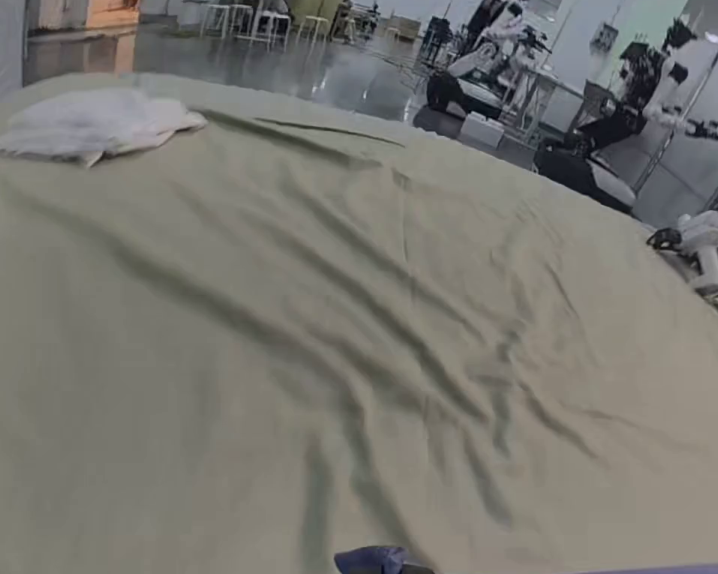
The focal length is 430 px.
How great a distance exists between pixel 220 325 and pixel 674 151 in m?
3.773

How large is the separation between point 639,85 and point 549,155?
2.563ft

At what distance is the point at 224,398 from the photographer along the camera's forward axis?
0.252 m

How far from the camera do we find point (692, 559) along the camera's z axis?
0.228m

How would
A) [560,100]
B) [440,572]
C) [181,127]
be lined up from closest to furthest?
[440,572] < [181,127] < [560,100]

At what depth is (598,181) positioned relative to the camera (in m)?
2.380

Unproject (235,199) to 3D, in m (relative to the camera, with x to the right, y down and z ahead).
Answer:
(-0.135, -0.100, 0.460)

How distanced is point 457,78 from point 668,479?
4.000 m

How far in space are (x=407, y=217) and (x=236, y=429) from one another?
364mm

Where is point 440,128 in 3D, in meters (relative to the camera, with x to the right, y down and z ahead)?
(0.613, -1.281, 3.248)

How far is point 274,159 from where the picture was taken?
575mm

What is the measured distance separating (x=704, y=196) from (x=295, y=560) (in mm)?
3261

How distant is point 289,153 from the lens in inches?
23.86

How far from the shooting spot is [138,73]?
0.923m

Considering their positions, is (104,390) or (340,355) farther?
(340,355)

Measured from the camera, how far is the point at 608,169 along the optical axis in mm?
2609

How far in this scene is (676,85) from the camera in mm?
1931

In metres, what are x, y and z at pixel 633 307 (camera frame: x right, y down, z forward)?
(0.413, 0.011, 0.559)

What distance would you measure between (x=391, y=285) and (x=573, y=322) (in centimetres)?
22.9

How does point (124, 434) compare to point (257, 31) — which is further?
point (257, 31)

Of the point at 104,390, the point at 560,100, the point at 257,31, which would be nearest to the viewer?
the point at 104,390

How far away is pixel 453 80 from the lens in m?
3.605

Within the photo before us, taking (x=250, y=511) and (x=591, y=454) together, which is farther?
(x=591, y=454)
